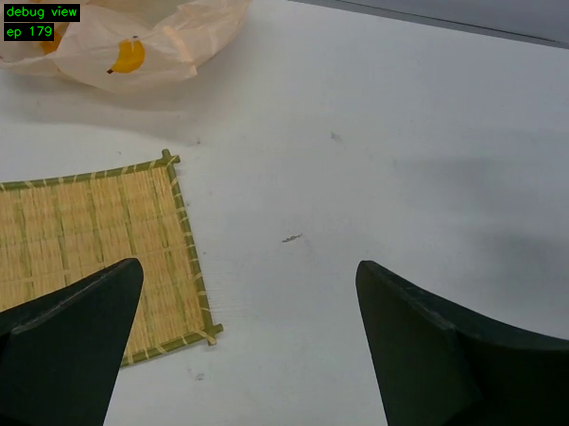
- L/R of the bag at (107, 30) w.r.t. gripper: Left.
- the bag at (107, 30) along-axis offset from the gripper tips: 32 cm.
